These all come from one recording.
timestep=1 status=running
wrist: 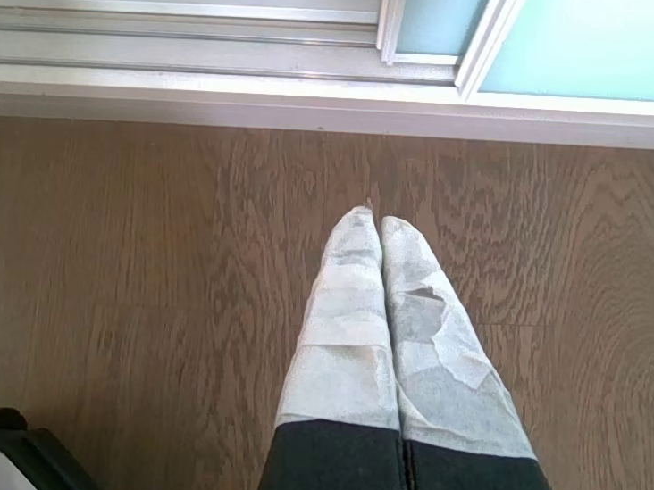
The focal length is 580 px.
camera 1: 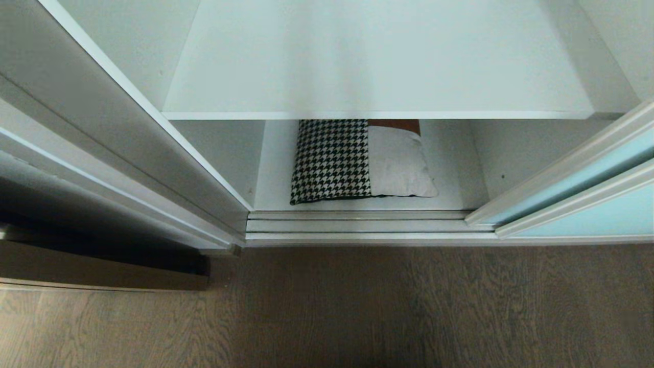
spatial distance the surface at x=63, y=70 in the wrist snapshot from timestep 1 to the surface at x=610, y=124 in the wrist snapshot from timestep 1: 603 mm
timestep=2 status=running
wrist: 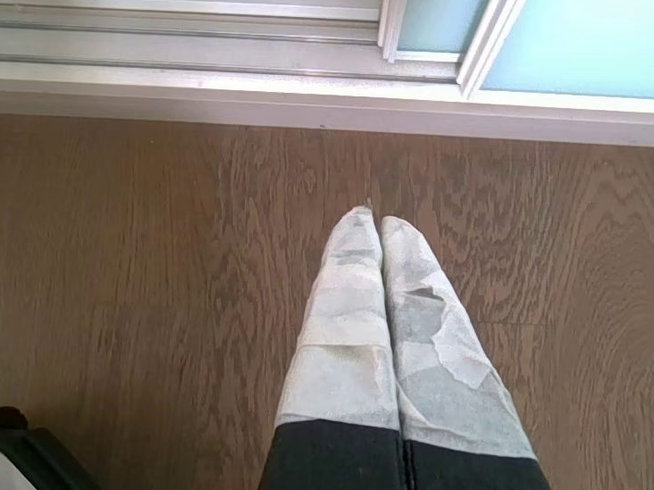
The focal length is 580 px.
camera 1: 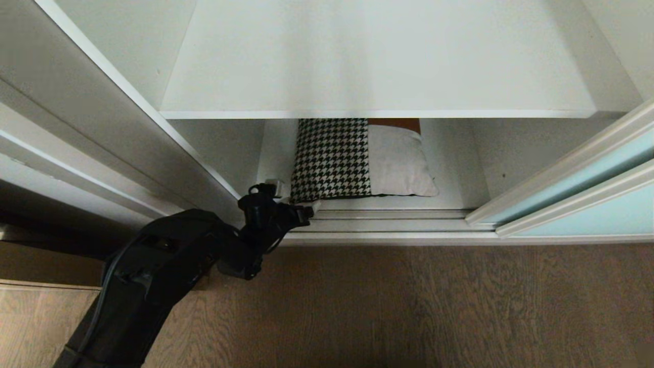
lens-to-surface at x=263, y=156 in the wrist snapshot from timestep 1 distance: 674 mm
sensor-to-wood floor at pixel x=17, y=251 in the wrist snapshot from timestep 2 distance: 645 mm
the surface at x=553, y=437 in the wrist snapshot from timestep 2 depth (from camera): 611 mm
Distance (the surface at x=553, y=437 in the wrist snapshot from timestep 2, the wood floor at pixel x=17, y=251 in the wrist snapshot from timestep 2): 627 mm
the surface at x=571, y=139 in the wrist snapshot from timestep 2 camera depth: 672 mm
